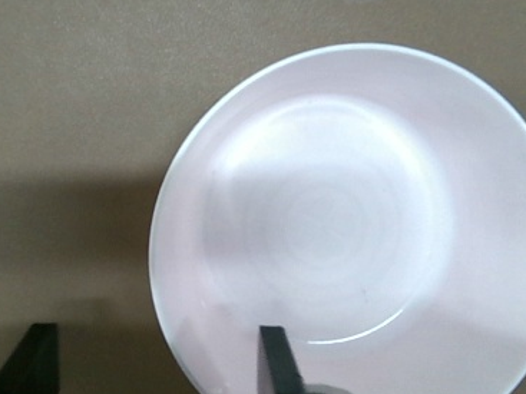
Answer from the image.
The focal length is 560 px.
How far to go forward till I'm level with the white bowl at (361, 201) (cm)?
Roughly 3.7 cm

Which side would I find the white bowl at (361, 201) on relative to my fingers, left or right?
Right

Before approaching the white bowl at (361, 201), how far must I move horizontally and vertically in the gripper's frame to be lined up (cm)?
7.1 cm right and 3.8 cm up

